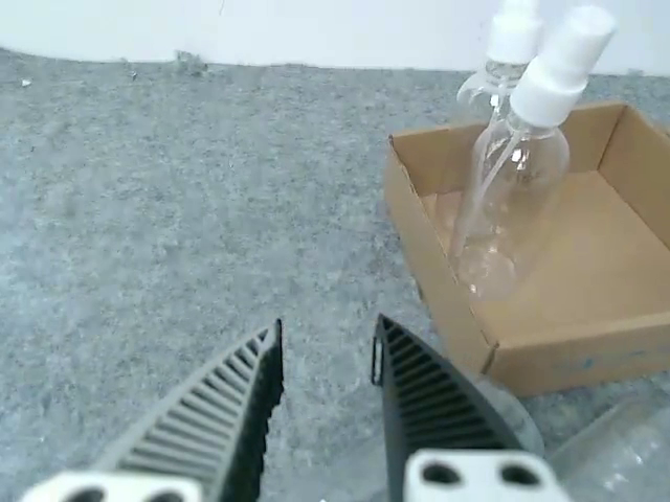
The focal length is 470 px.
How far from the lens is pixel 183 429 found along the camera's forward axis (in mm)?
87

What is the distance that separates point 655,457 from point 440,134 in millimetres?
197

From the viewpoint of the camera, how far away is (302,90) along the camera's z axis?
417mm

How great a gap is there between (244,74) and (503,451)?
1.396ft

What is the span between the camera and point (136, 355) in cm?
24.5

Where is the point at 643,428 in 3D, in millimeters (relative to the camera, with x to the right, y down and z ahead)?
(140, 79, 213)

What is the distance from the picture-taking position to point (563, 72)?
0.550 feet

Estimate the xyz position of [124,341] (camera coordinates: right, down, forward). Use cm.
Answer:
(-11.0, 4.6, 24.9)

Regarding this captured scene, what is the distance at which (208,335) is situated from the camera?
251 millimetres

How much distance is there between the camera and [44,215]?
32.0 centimetres

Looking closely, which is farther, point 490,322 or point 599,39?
point 490,322

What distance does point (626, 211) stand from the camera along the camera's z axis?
0.304 m

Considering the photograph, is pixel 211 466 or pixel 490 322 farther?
pixel 490 322

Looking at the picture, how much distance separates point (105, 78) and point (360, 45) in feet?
0.786

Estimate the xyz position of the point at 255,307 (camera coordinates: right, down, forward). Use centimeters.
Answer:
(-4.3, 3.0, 26.2)

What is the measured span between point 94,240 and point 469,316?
0.237 m

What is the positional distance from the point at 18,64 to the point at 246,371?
1.663ft

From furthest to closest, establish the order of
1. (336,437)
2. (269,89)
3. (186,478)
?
(269,89) > (336,437) > (186,478)

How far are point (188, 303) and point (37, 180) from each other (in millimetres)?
178

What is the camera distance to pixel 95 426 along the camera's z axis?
22.1 centimetres

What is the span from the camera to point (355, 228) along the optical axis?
30.2cm

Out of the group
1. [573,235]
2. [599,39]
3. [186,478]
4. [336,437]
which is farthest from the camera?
[573,235]

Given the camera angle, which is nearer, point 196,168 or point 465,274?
point 465,274
